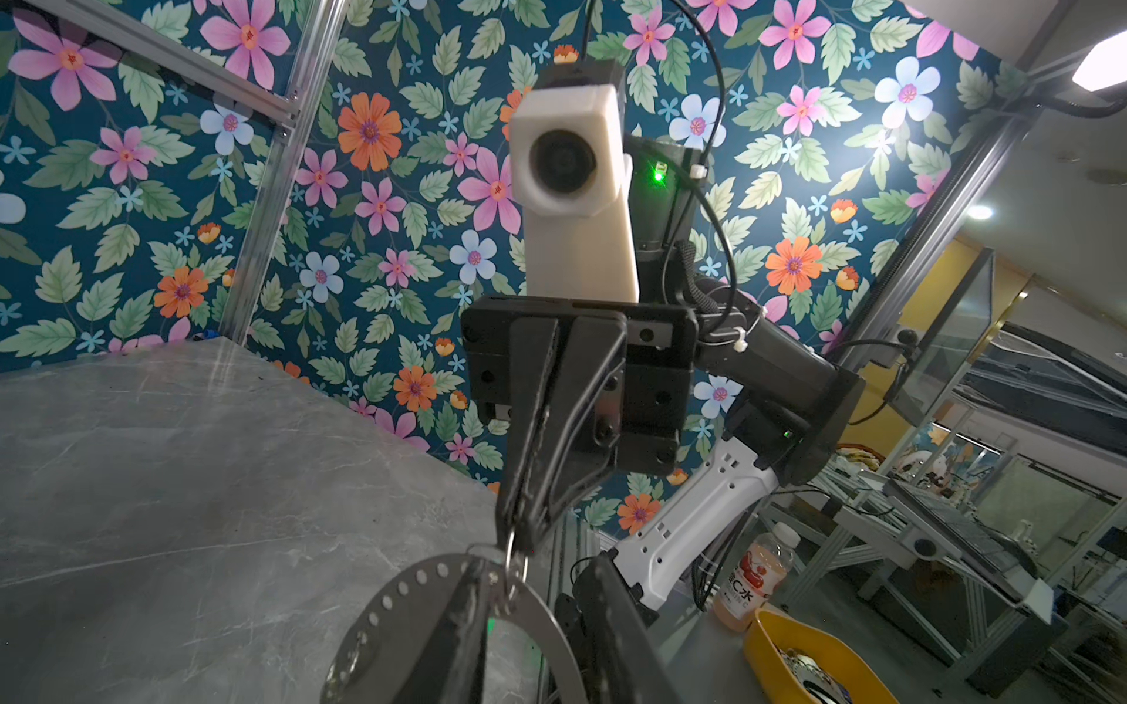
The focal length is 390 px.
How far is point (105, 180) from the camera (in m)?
0.493
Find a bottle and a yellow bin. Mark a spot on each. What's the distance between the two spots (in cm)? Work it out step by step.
Bottle: pixel (765, 565), depth ~ 67.4 cm
Yellow bin: pixel (851, 676), depth ~ 69.5 cm
Gap across the image ~ 25.4 cm
Depth gap = 69.5 - 67.4 = 2.1 cm
Straight-line distance = sqrt(gap across the image**2 + depth gap**2) = sqrt(25.4**2 + 2.1**2) = 25.5 cm
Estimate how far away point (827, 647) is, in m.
0.710
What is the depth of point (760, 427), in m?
0.441
